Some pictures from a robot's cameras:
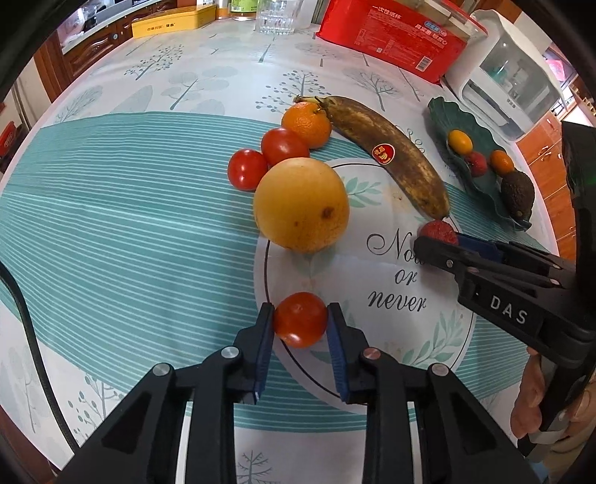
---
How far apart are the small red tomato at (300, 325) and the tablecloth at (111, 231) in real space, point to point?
~14.2 cm

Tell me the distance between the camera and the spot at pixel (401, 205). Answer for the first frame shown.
~17.8 cm

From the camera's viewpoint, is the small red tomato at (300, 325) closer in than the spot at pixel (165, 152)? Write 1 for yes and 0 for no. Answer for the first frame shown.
1

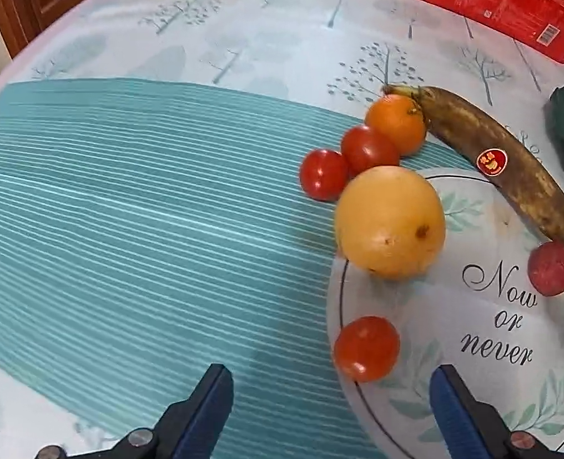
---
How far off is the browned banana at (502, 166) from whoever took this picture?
~18.8 cm

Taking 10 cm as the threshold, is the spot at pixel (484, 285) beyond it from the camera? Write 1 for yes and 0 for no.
1

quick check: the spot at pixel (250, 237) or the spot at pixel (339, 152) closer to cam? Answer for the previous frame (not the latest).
the spot at pixel (250, 237)

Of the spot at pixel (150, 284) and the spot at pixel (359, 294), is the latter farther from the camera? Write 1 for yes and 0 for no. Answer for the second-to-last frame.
1

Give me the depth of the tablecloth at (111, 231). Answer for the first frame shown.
~12.2 cm

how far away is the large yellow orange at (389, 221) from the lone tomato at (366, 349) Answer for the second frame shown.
~5.4 cm

